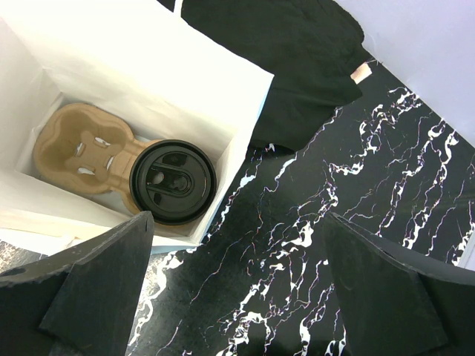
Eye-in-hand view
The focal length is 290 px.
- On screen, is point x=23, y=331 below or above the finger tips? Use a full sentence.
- In the picture, point x=23, y=331 is below the finger tips.
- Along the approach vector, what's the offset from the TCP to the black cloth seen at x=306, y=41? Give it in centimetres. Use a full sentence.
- The remaining forward travel before the fingers are even with the black cloth seen at x=306, y=41 is 36.0 cm.
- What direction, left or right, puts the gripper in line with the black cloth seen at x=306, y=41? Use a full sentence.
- The black cloth seen at x=306, y=41 lies to the gripper's right.
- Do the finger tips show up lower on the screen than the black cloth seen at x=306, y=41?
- Yes.
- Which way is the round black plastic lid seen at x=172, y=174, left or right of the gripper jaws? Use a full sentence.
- Compared with the jaws, the round black plastic lid seen at x=172, y=174 is off to the left.
